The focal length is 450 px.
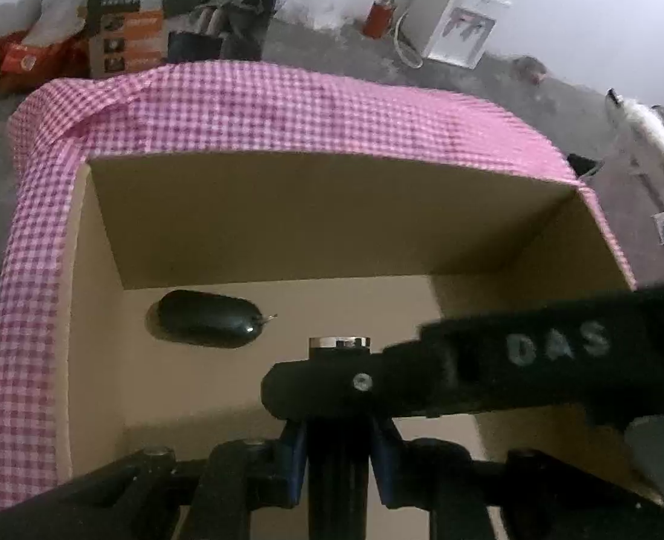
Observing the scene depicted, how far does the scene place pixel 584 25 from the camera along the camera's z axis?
1675 mm

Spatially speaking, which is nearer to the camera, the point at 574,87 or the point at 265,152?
the point at 265,152

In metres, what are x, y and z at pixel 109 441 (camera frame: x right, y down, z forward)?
(-0.101, 0.075, 0.175)

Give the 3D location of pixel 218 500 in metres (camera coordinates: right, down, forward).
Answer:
(-0.021, 0.041, 0.072)

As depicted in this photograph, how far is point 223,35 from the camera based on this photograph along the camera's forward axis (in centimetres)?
97.2

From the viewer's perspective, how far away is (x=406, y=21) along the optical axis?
160.9 cm

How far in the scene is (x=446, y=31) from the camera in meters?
1.49

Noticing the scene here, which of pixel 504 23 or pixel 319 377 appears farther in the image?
pixel 504 23

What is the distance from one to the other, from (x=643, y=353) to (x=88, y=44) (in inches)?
44.81

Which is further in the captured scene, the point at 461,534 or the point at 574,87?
the point at 574,87

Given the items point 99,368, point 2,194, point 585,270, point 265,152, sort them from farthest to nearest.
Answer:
point 2,194
point 585,270
point 265,152
point 99,368

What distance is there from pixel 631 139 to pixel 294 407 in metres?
0.78

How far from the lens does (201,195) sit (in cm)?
22.4

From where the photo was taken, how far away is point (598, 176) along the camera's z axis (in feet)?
2.43

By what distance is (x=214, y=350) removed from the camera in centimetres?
26.2

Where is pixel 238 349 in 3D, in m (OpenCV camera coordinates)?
(-0.057, 0.048, 0.266)

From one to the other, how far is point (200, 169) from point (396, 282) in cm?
17.4

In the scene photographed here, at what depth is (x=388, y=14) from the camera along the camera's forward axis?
148.8 cm

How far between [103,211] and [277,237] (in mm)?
103

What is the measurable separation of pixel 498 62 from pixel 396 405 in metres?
2.11

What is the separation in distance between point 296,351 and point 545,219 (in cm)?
20.5

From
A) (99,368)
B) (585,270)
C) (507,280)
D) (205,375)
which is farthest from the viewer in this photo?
(507,280)

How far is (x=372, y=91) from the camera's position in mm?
437
